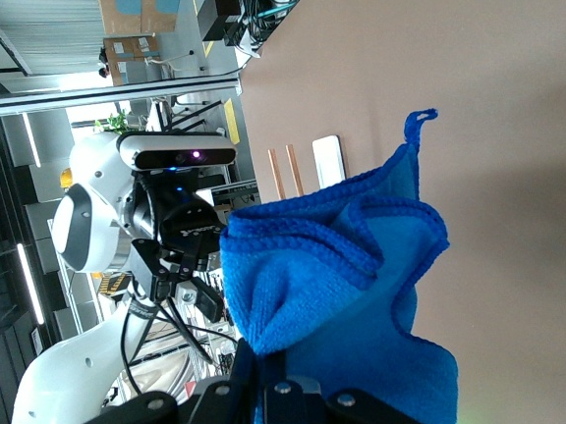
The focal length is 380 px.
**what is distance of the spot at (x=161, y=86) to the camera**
about 144.9cm

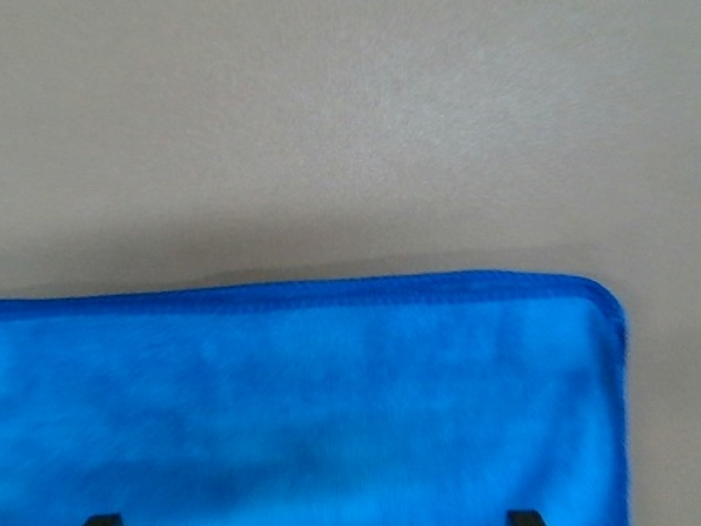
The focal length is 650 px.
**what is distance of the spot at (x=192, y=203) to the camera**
about 25.9cm

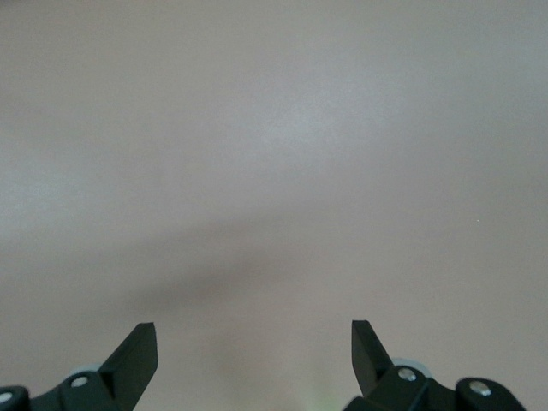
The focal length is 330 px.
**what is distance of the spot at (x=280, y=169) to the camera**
about 62.5cm

